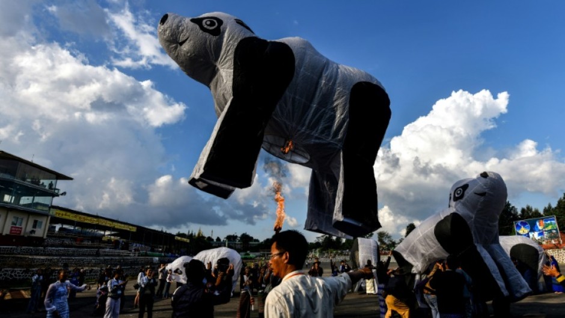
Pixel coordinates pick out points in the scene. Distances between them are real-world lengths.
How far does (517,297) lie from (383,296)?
4.85m

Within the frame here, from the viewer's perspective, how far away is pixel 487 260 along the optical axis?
28.2 feet

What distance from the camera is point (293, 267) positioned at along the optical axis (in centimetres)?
227

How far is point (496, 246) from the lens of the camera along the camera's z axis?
371 inches

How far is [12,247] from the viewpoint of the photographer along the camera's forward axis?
26062mm

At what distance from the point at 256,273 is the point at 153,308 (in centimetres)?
391

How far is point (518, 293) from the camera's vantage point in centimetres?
862

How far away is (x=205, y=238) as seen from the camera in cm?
7762

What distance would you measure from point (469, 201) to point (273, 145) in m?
5.66

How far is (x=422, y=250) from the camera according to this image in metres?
10.1

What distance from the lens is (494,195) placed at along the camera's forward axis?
9.62 m

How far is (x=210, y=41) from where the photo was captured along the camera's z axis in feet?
23.4

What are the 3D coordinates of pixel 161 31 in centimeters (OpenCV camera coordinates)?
(-245, -258, 717)

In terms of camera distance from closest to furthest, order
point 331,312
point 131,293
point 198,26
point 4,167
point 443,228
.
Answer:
point 331,312
point 198,26
point 443,228
point 131,293
point 4,167

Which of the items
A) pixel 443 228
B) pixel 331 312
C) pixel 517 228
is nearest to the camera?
pixel 331 312

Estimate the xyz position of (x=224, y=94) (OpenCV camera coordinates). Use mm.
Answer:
(-1174, -1313, 7160)

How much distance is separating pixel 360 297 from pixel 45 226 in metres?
29.3

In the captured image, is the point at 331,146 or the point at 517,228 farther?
the point at 517,228

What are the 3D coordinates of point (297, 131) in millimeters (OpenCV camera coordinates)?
(307, -564, 7379)

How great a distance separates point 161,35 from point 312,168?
4.57 meters

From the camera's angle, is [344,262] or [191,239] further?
[191,239]

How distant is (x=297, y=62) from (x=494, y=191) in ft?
21.7

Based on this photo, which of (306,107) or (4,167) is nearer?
(306,107)
